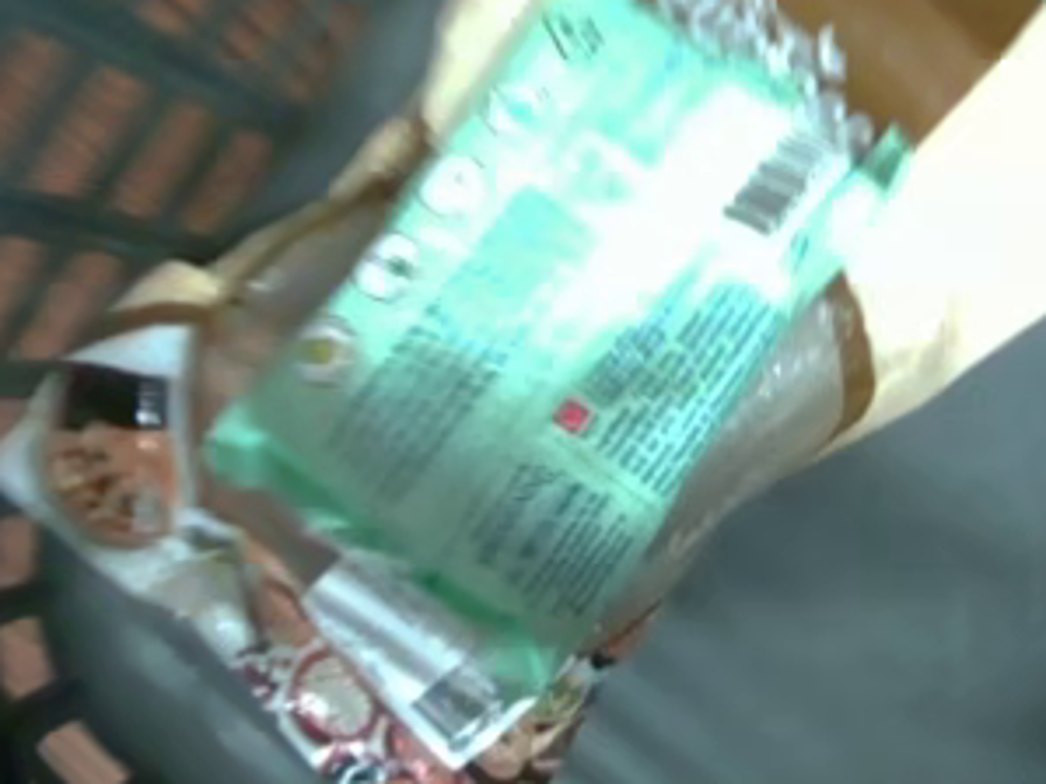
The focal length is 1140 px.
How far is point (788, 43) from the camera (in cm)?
22.3
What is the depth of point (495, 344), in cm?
20.5
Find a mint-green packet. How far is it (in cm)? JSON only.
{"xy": [477, 421], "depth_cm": 20.3}
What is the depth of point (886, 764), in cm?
24.8
